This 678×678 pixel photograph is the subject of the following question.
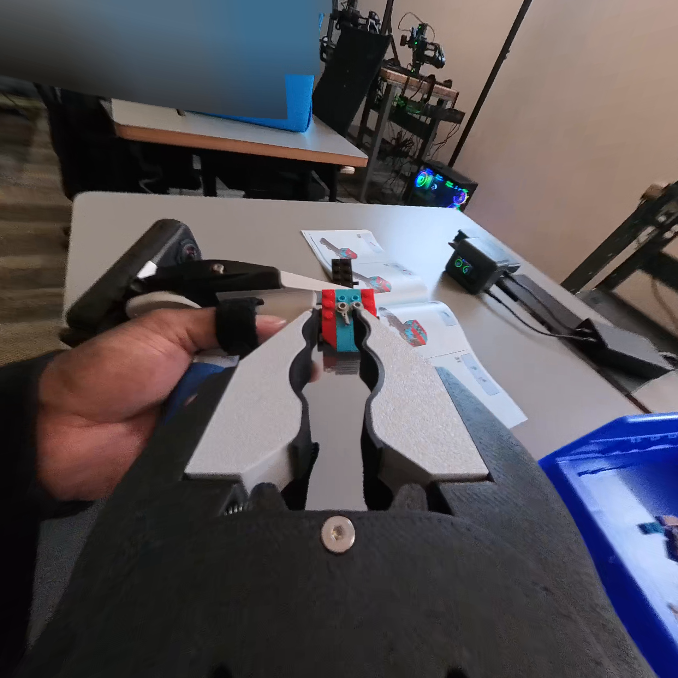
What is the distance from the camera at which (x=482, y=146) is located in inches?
103.85

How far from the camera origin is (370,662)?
38mm

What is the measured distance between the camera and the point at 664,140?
1736 mm

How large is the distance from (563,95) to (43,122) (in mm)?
3988

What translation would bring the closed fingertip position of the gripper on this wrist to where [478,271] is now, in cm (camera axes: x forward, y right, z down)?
(28.8, 21.8, -9.0)

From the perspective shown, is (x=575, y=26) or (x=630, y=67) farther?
(x=575, y=26)

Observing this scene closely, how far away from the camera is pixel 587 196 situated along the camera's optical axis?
2.09m

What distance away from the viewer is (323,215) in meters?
0.52

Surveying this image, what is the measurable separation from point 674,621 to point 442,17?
13.553ft

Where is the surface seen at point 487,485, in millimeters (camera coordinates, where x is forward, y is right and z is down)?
(63, 33, 33)

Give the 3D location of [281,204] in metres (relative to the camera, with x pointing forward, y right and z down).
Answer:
(0.506, -0.103, -0.239)

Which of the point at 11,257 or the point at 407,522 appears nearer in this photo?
the point at 407,522

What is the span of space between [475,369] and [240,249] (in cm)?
33.8

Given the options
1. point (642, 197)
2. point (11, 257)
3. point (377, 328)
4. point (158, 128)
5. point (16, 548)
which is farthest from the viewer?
point (11, 257)

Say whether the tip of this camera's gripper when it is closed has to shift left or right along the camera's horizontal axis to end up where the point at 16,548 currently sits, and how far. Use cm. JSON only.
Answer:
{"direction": "left", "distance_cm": 15.8}

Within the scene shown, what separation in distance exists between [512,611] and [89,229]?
1.543 ft

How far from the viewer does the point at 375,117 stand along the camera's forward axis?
3.42 metres

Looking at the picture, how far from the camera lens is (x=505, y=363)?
0.36 metres

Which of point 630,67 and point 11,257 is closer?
point 11,257

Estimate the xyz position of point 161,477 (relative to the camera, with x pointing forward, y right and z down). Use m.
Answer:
(0.062, -0.039, 0.030)

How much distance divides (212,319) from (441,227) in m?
0.59

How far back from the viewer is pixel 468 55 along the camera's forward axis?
100.48 inches

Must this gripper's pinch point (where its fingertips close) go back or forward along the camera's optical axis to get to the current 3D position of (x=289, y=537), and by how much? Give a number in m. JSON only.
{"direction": "back", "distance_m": 0.103}

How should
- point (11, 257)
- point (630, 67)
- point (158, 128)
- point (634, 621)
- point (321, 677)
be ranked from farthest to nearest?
point (630, 67)
point (11, 257)
point (158, 128)
point (634, 621)
point (321, 677)

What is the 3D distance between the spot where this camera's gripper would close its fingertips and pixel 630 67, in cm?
298.0

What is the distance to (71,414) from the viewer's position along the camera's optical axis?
12.7 cm

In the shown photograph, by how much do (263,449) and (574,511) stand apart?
248 mm
